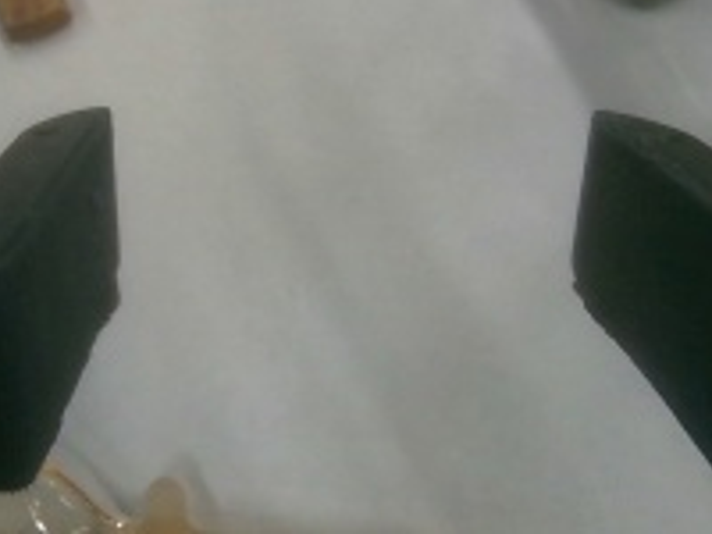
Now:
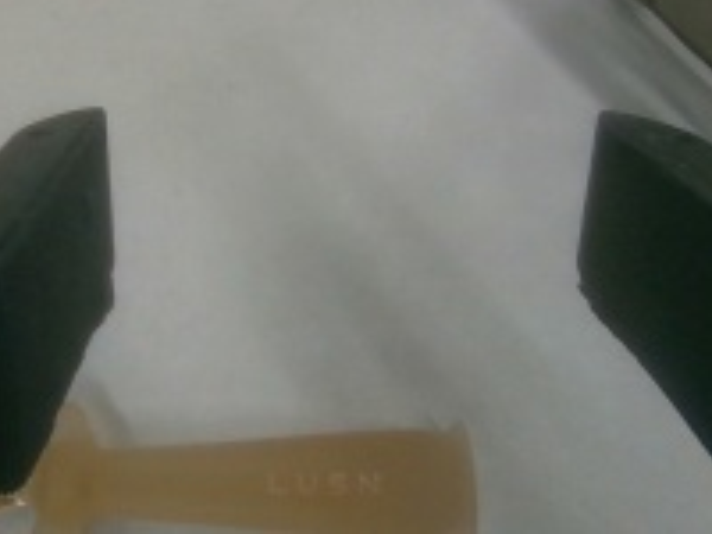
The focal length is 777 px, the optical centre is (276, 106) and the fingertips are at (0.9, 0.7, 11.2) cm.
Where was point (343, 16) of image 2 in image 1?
[468, 148]
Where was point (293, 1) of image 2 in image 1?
[423, 126]
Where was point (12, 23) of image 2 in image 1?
[158, 96]
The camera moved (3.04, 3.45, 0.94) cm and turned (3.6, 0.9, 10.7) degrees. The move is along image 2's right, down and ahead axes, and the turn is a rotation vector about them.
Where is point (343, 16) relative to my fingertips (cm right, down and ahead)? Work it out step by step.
In image 1: (468, 148)
Lens distortion: small
Without the rotation = (468, 148) rotated by (-3.6, -0.9, -10.7) degrees = (465, 161)
Parallax in y = 161 - 16 = 145 px
Pixels from centre = 161 - 106 = 55 px
Depth = (focal length × move down - pixels from centre × move ahead) / parallax = (777 × 3.45 - 55 × 0.94) / 145 = (2680.65 - 51.7) / 145 = 2628.95 / 145 = 18.1 cm
Right of the camera = (x - centre x) × depth / focal length = (343 - 276) × 18.1 / 777 = 1.6 cm
Down from the camera = (y - centre y) × depth / focal length = (16 - 106) × 18.1 / 777 = -2.1 cm
From the fingertips = (right, down, depth) - fingertips = (1.6, -2.1, 18.1) - (0.9, 0.7, 11.2) = (0.7, -2.8, 6.9) cm
Between the fingers? no
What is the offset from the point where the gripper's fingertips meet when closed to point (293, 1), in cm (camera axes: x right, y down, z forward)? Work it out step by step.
In image 1: (423, 126)
Lens distortion: small
Without the rotation = (423, 126) rotated by (-3.6, -0.9, -10.7) degrees = (417, 148)
Parallax in y = 148 - 1 = 147 px
Pixels from centre = 148 - 106 = 42 px
Depth = (focal length × move down - pixels from centre × move ahead) / parallax = (777 × 3.45 - 42 × 0.94) / 147 = (2680.65 - 39.48) / 147 = 2641.17 / 147 = 18.0 cm
Right of the camera = (x - centre x) × depth / focal length = (293 - 276) × 18.0 / 777 = 0.4 cm
Down from the camera = (y - centre y) × depth / focal length = (1 - 106) × 18.0 / 777 = -2.4 cm
From the fingertips = (right, down, depth) - fingertips = (0.4, -2.4, 18.0) - (0.9, 0.7, 11.2) = (-0.5, -3.1, 6.8) cm
Between the fingers? no
